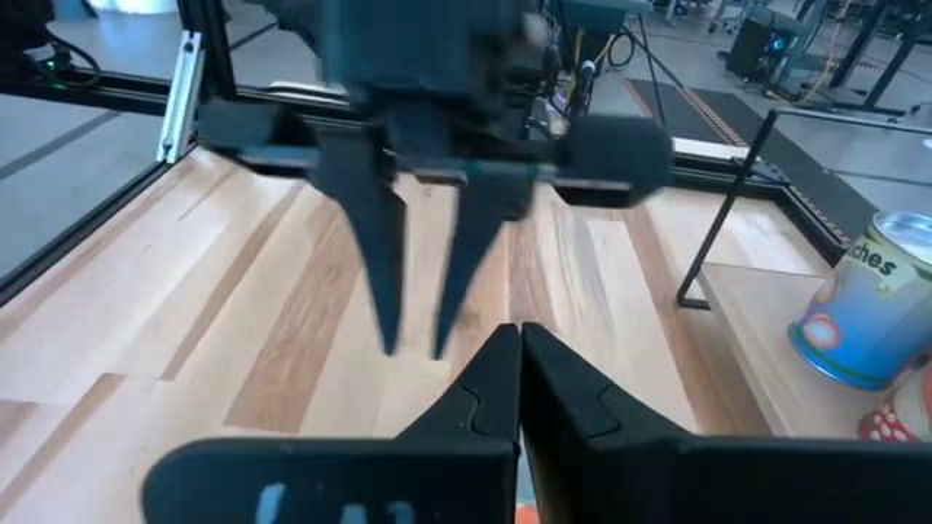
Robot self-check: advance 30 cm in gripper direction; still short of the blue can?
no

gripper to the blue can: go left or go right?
right

